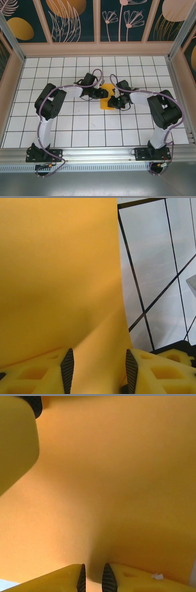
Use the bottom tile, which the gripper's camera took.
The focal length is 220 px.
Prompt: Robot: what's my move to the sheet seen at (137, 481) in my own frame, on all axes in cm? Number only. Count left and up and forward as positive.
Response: (-1.3, 4.3, 0.1)

